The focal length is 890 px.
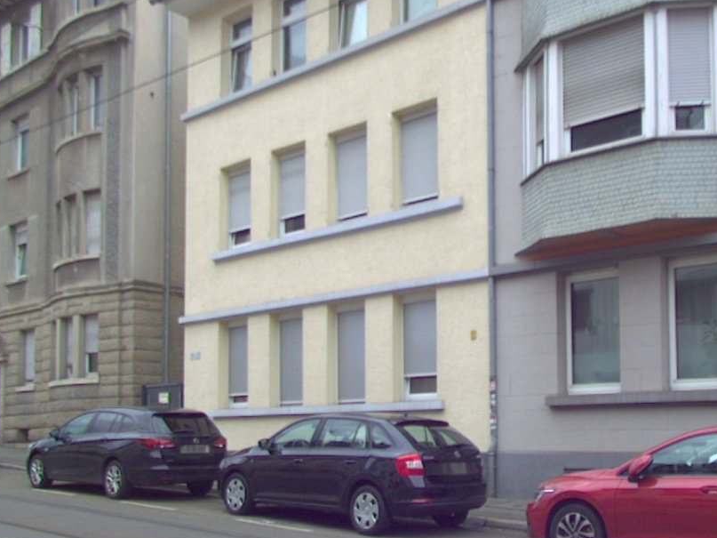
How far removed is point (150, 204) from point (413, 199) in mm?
9546

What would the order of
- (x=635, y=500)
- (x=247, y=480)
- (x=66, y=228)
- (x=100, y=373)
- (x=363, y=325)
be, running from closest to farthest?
(x=635, y=500)
(x=247, y=480)
(x=363, y=325)
(x=100, y=373)
(x=66, y=228)

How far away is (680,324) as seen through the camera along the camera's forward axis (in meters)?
12.4

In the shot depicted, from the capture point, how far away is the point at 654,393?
11951 mm

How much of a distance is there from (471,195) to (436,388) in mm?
3176

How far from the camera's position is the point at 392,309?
15.8m

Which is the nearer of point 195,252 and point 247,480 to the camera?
point 247,480

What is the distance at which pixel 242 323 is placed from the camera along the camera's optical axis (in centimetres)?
1912

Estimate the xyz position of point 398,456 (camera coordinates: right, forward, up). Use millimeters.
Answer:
(481, 10312, -2151)

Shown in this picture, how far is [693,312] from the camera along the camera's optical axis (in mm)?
12550

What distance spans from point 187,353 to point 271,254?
21.4ft

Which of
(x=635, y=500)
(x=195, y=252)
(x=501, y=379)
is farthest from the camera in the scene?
(x=195, y=252)

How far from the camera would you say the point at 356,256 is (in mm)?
16558

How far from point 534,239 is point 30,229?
18.4 meters

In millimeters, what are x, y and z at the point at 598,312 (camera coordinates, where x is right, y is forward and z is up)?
(3737, 13558, -655)

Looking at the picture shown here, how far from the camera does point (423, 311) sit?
51.2ft

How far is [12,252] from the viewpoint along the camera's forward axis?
28.3 meters

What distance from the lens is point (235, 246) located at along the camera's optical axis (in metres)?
18.9

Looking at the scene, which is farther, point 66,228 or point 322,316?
point 66,228

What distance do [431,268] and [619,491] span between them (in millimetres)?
7465

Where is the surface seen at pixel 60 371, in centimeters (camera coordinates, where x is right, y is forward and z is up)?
(-794, 2416, -270)

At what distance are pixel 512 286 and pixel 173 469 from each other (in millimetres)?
5980
